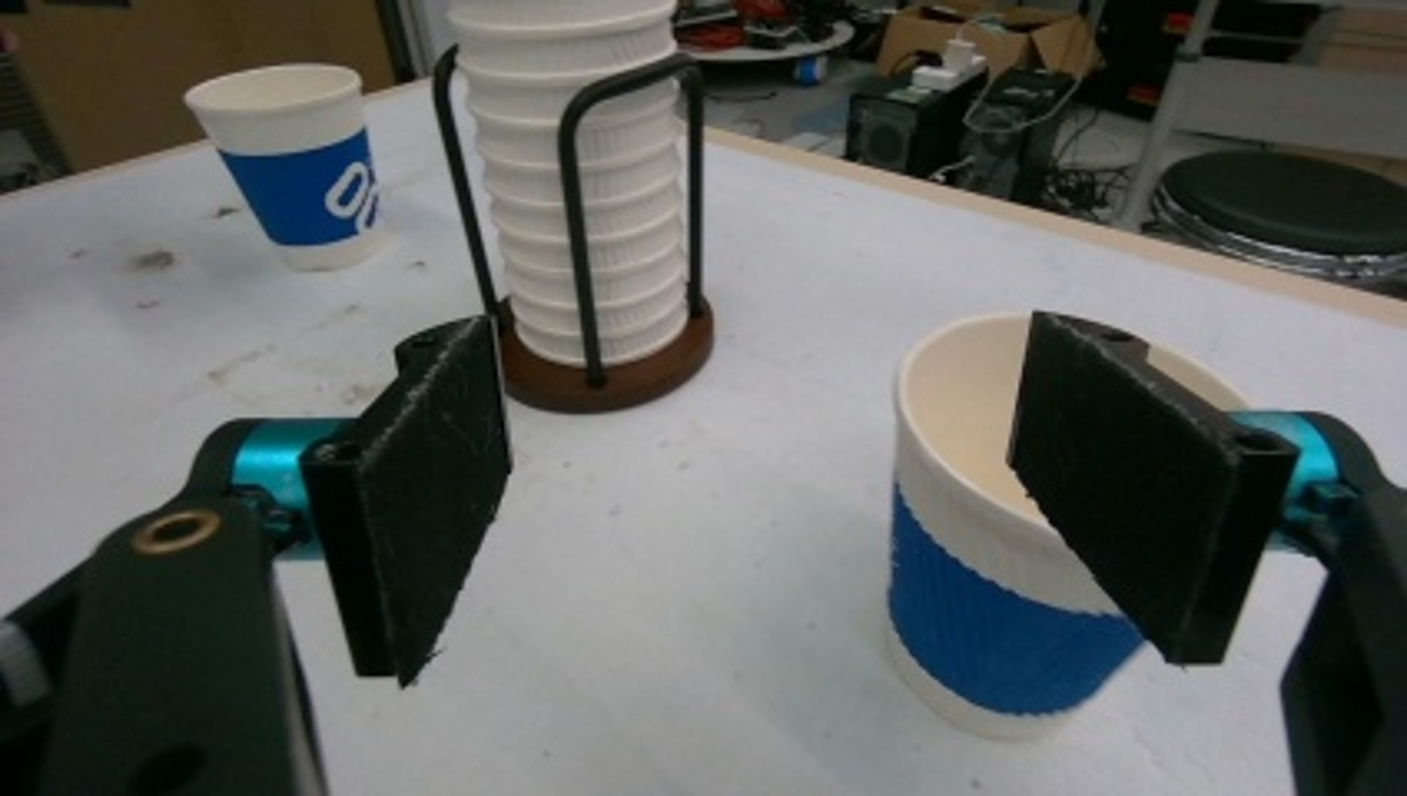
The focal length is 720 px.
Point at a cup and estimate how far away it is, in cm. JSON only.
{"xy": [280, 111], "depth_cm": 33.5}
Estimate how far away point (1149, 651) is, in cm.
20.9
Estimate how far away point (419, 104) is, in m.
0.636
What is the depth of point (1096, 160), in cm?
204.9
